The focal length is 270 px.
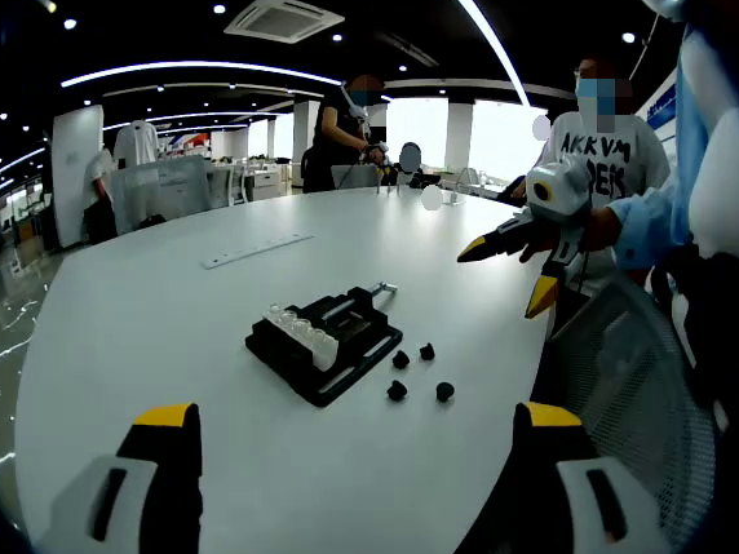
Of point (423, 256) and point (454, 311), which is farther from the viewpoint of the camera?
point (423, 256)

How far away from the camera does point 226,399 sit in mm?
226

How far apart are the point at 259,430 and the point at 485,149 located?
540.2 centimetres

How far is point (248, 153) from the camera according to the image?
20.042ft

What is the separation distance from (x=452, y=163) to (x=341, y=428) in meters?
5.485

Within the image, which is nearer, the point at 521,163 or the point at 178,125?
the point at 521,163

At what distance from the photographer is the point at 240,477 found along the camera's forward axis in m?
0.156

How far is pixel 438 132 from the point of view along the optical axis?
4.892m

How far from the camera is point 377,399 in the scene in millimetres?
251

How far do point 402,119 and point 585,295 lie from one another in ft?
19.231

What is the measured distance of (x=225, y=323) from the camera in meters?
0.336

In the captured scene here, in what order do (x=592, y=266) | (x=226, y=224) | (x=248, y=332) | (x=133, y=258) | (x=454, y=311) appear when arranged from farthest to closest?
(x=226, y=224) → (x=592, y=266) → (x=133, y=258) → (x=454, y=311) → (x=248, y=332)

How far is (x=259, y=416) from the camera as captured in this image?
0.216 m

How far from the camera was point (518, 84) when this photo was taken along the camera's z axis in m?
3.087

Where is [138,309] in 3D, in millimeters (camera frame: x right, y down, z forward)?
(-389, 52, 334)

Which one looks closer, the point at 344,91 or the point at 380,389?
the point at 380,389

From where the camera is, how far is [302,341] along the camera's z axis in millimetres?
252

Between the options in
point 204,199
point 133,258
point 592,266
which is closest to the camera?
point 133,258

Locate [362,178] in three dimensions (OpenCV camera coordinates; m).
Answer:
(-0.044, -0.632, 1.673)

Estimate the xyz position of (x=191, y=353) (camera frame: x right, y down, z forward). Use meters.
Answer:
(-0.219, 0.093, 0.274)

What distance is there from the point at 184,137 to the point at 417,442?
328.40 inches

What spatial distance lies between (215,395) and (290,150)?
7.009 m

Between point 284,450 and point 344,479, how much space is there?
0.057m
